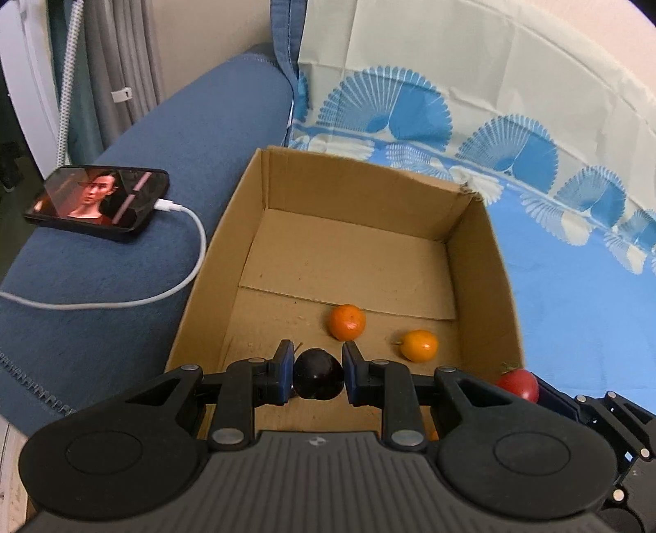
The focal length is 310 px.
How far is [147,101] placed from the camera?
0.671 meters

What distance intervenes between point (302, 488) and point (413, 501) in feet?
0.066

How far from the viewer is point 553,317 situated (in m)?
0.387

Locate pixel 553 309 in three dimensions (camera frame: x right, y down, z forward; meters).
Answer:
(0.389, 0.060, 0.396)

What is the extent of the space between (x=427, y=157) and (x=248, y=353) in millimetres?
502

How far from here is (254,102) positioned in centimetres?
39.7

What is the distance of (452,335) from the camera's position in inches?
13.00

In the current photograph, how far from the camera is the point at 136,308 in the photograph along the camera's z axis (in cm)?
19.3

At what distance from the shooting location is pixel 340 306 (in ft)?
1.029

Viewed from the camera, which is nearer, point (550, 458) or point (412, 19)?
point (550, 458)

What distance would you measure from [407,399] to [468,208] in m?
0.341

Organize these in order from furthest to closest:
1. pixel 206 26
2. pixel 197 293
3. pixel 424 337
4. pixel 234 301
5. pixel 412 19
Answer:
1. pixel 206 26
2. pixel 412 19
3. pixel 234 301
4. pixel 424 337
5. pixel 197 293

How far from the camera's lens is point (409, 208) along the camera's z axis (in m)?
0.375

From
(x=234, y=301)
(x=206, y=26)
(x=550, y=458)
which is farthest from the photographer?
(x=206, y=26)

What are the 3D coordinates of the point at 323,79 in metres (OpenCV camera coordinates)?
(0.007, -0.364, 0.488)

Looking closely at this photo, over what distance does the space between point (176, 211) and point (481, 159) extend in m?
0.590

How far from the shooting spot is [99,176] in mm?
221

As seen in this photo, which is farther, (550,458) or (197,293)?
(197,293)

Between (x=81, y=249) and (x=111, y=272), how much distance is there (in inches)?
1.56

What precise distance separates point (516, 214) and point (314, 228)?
418 millimetres

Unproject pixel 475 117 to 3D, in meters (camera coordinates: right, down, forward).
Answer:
(0.308, -0.309, 0.490)

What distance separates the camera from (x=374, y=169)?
340 millimetres

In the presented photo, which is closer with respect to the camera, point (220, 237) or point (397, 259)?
point (220, 237)
